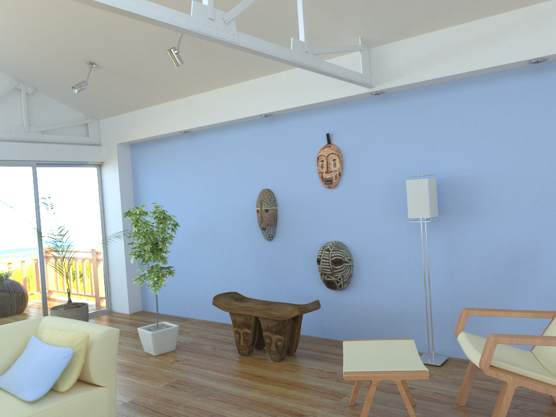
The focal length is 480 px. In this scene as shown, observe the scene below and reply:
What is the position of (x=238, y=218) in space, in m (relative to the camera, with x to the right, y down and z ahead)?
(-0.43, 0.11, 5.23)

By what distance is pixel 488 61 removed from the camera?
134 inches

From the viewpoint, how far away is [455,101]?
3.75 meters

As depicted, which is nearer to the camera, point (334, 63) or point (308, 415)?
point (308, 415)

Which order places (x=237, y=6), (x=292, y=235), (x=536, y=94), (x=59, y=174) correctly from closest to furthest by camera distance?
(x=237, y=6) → (x=536, y=94) → (x=292, y=235) → (x=59, y=174)

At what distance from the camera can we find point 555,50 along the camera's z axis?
3152mm

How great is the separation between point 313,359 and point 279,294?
1.01m

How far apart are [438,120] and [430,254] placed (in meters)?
1.09

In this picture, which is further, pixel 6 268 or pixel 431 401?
pixel 6 268

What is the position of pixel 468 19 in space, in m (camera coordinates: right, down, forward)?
(1.37, -1.35, 3.44)

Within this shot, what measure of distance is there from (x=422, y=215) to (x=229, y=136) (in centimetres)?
238

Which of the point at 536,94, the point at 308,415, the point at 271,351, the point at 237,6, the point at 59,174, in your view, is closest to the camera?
the point at 237,6

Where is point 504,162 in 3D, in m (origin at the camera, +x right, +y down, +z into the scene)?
(1.68, -0.34, 3.56)

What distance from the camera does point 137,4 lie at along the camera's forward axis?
2147 mm

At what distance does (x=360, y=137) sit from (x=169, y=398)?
2.63 m

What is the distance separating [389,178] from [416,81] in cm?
84

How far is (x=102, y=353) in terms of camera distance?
9.49 feet

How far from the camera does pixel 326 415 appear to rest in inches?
119

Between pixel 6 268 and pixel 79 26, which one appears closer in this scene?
pixel 79 26

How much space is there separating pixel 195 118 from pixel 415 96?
7.90ft

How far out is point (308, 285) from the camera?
15.5 feet

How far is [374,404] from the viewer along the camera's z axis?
123 inches

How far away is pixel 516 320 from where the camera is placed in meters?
3.58
